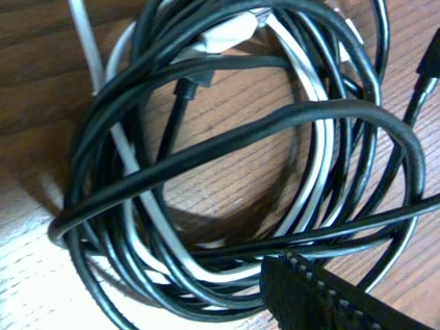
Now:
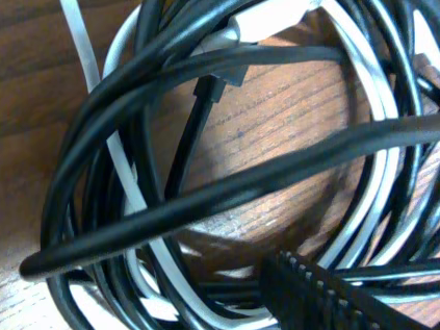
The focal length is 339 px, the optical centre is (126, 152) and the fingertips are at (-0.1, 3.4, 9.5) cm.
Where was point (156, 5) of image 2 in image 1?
[143, 26]
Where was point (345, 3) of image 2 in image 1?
[286, 23]
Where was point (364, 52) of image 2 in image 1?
[302, 60]
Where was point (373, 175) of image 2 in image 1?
[316, 157]
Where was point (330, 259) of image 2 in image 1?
[287, 226]
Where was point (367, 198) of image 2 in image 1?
[312, 176]
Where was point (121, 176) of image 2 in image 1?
[122, 154]
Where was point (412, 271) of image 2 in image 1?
[348, 228]
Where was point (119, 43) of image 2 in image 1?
[114, 54]
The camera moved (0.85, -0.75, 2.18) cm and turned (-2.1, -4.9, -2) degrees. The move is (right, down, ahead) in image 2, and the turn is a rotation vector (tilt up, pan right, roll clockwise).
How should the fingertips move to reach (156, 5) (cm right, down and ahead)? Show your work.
Same point in image 1: (143, 26)
Lens distortion: small
With the camera's turn undone = (143, 26) rotated by (2.1, 4.9, 2) degrees = (177, 12)
Disparity in x = 177 − 156 = 21 px
Pixels from centre = 177 − 126 = 51 px
Depth = (focal length × move right − pixels from centre × move ahead) / disparity = (339 × 0.85 − 51 × 2.18) / 21 = (288.15 − 111.18) / 21 = 176.97 / 21 = 8.4 cm
Right of the camera = (x − centre x) × depth / focal length = (156 − 126) × 8.4 / 339 = 0.7 cm
Down from the camera = (y − centre y) × depth / focal length = (5 − 152) × 8.4 / 339 = -3.6 cm
From the fingertips = (right, down, depth) − fingertips = (0.7, -3.6, 8.4) − (-0.1, 3.4, 9.5) = (0.8, -7.0, -1.1) cm
Would closing now pinch that exact spot? no
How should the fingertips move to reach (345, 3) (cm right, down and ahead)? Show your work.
Same point in image 1: (286, 23)
Lens distortion: small, but there's too little parallax to triangulate reliably
Depth ≈ 10.3 cm
Right of the camera ≈ 6.8 cm
Down from the camera ≈ -4.6 cm
From the fingertips = (right, down, depth) − fingertips = (6.8, -4.6, 10.3) − (-0.1, 3.4, 9.5) = (6.9, -8.0, 0.8) cm
Would closing now pinch that exact spot? no
